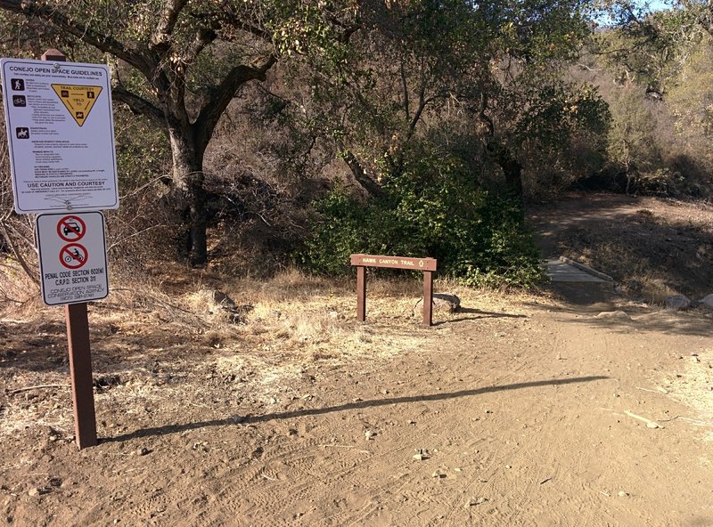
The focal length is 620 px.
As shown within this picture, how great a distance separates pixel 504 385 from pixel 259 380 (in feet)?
7.51

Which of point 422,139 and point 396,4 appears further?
point 422,139

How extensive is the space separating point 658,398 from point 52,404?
5.24m

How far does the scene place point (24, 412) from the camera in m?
4.59

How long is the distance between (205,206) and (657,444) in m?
10.4

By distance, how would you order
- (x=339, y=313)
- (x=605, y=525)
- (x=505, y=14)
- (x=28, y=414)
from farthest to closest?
(x=505, y=14), (x=339, y=313), (x=28, y=414), (x=605, y=525)

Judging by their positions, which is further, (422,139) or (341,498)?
(422,139)

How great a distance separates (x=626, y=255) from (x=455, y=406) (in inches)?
636

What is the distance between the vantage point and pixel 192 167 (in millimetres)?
12523

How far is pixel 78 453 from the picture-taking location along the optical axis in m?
4.03

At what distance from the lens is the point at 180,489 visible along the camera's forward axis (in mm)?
3674

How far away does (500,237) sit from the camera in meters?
12.3

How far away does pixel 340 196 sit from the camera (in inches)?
498

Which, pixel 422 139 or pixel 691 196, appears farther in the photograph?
pixel 691 196

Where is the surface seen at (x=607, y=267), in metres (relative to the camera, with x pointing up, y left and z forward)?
(-0.12, -7.56, 18.64)

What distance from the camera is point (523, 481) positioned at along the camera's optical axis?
402 centimetres

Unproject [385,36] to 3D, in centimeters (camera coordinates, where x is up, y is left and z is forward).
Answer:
(415, -53, 1130)

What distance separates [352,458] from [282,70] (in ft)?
38.1

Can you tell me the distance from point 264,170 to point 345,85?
4.13 m

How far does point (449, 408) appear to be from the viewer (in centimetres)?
520

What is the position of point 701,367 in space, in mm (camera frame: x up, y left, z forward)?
(-1176, -3913, 7004)

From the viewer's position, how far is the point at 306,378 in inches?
225

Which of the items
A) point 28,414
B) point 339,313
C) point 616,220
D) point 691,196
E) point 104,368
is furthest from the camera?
point 691,196
